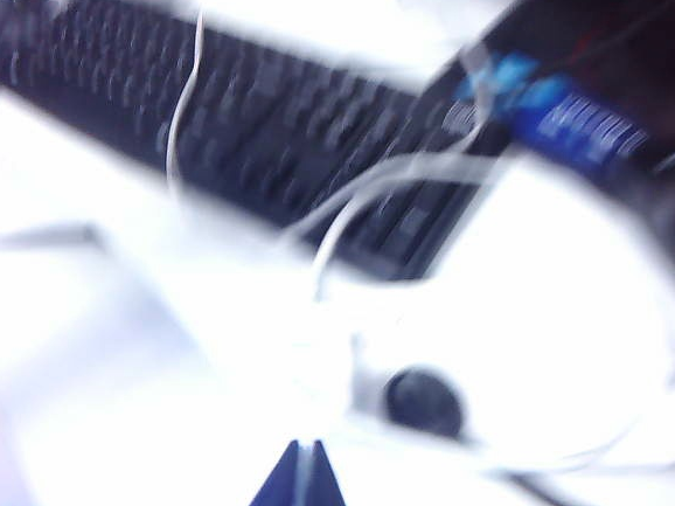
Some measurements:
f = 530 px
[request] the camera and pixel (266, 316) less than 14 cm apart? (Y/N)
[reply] N
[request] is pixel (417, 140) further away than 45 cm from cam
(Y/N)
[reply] N
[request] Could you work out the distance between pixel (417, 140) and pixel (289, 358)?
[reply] Approximately 16.2 cm.
